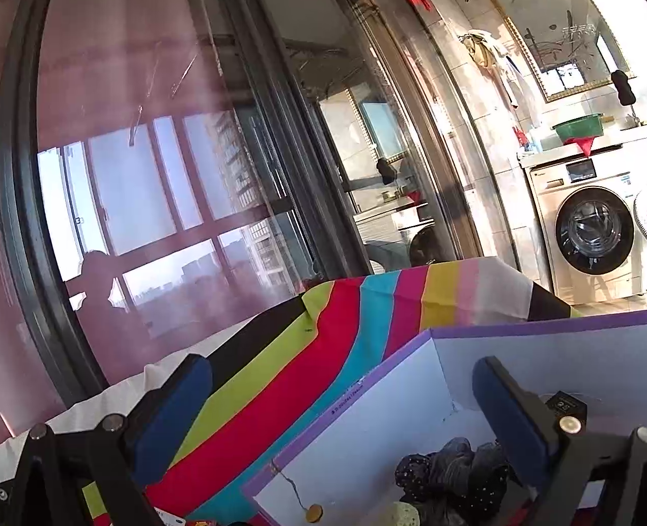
<question>Where along the depth axis is the point at <447, 81>, counting from the camera in cm? Number only.</question>
<answer>131.9</answer>
<question>In this picture, how far from the camera is the point at <404, 497> in cm? Number only.</question>
<answer>19.4</answer>
<question>How much distance separates the camera from the point at <313, 487> in cm? Number only.</question>
<answer>19.8</answer>
<question>What's the as-the-crow-flies distance from the point at <447, 81> to the point at <406, 16> in cm? Number only.</question>
<answer>46.4</answer>
<question>How far off is the point at <404, 497> from the point at <151, 489> in cm? Number only.</question>
<answer>30.9</answer>
<question>Estimate depth: the point at <107, 367>. Measure in cm. Number only.</question>
<answer>38.9</answer>
<question>depth from camera for the point at <227, 32>
Measure in cm. Number only.</question>
<answer>61.6</answer>
<question>Please report the distance between the lens and the point at <406, 16>. Measure in cm. Number only.</question>
<answer>127.8</answer>
